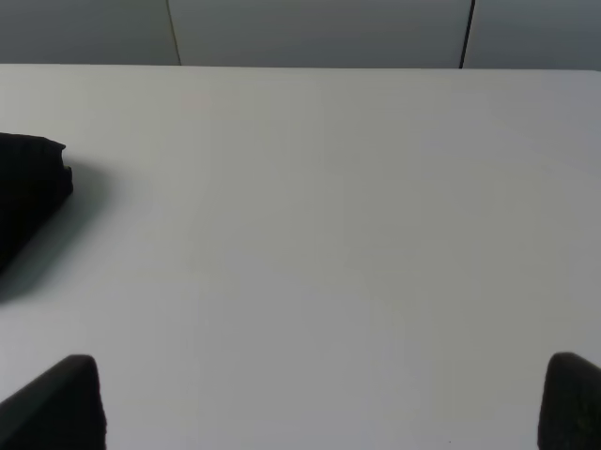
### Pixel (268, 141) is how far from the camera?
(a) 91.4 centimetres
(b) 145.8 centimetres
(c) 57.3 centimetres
(c) 57.3 centimetres

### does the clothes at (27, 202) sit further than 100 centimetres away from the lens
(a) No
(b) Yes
(a) No

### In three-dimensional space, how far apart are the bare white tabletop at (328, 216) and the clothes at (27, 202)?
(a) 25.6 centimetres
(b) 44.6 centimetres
(a) 25.6 centimetres

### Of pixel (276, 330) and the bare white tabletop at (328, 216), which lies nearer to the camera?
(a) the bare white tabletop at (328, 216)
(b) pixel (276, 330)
(b) pixel (276, 330)

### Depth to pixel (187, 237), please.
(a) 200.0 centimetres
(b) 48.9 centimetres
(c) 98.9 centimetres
(b) 48.9 centimetres

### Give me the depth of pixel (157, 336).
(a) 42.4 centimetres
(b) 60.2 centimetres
(a) 42.4 centimetres

